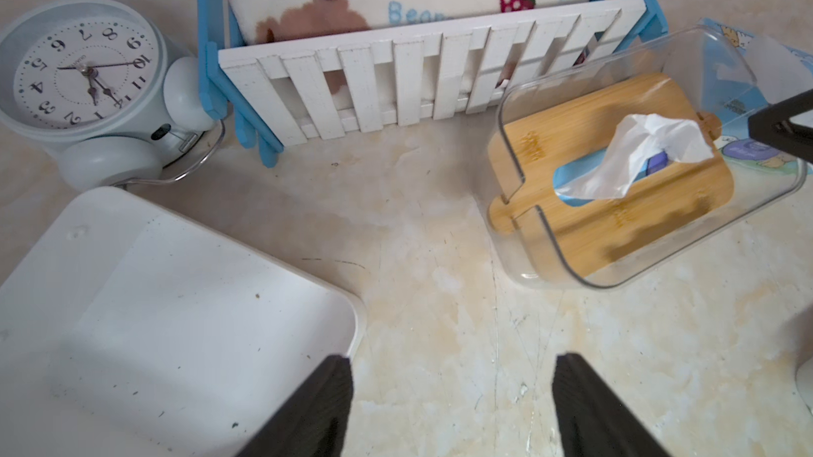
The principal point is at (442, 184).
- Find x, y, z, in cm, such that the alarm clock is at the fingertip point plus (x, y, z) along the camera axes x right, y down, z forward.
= -25.5, -12.3, 13.2
